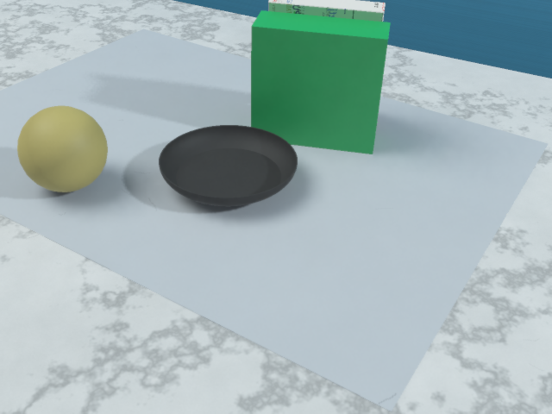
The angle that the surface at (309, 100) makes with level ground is 90°.
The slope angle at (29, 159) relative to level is 78°.
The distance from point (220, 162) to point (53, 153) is 5 inches.
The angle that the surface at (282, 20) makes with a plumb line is 90°.
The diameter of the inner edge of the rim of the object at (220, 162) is 4 inches.
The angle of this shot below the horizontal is 36°.
